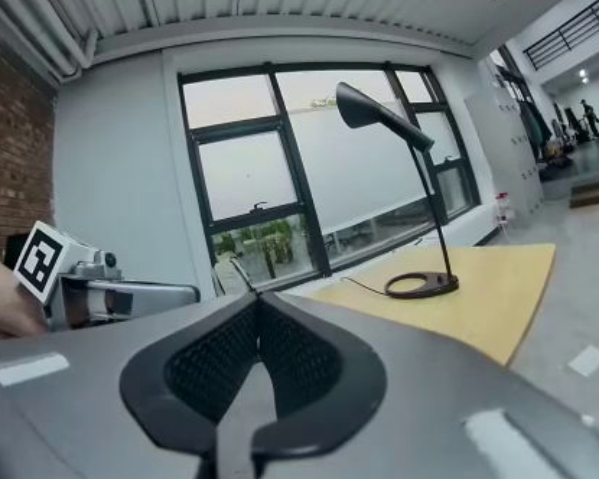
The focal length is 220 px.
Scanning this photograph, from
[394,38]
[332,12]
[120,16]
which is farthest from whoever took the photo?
[394,38]

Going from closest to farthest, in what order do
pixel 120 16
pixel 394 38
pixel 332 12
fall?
pixel 120 16, pixel 332 12, pixel 394 38

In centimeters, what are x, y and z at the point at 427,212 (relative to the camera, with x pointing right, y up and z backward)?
(160.2, 27.1, -260.2)

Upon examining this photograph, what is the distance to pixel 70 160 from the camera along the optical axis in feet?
3.437

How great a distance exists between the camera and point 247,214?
182.1cm

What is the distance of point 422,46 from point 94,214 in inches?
166.81

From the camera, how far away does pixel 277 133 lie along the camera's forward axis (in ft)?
6.180

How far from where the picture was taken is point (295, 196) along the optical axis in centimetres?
196.8

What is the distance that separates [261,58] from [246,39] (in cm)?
27.0

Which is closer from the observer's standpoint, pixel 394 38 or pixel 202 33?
pixel 202 33

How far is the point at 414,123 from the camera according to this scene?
93.43 inches

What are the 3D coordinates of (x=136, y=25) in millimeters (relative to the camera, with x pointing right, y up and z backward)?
(-1335, 1768, -937)

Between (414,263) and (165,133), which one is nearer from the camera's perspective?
(414,263)

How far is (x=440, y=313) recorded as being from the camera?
1.592ft

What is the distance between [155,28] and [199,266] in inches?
82.22

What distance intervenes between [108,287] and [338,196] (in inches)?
82.18

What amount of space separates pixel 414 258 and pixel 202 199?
1552mm

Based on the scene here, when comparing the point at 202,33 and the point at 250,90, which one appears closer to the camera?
the point at 202,33

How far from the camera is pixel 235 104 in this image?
5.731 ft

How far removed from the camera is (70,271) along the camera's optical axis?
0.144m

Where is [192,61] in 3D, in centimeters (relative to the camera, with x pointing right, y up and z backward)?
(-93.0, 159.2, -138.5)

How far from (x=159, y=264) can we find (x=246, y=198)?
0.890m

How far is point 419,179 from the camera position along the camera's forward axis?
2.493 metres
